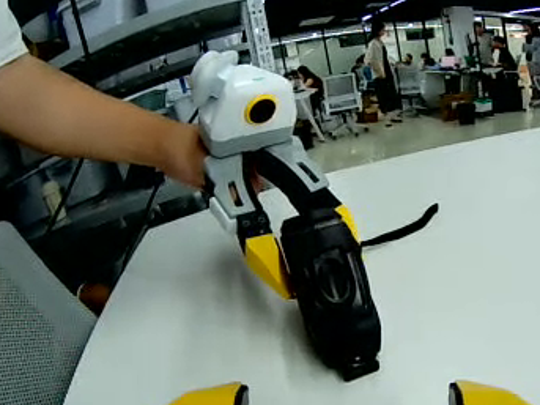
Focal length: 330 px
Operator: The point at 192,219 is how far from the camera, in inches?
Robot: 21.9 in
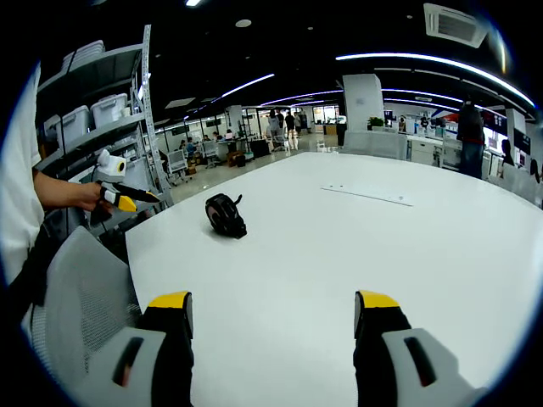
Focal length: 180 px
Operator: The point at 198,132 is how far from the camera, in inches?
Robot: 210.1 in
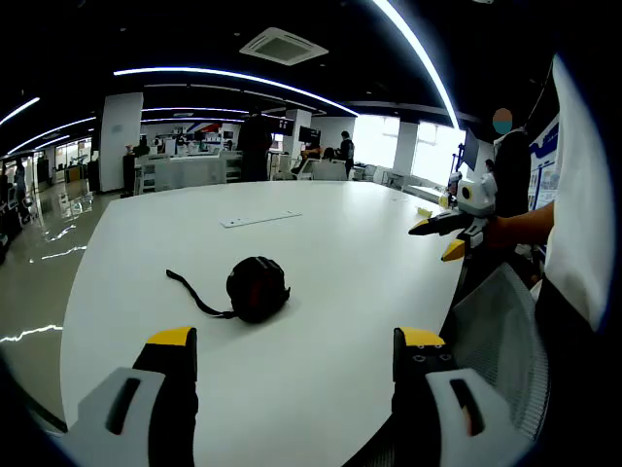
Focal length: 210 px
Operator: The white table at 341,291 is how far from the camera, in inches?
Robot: 15.0 in
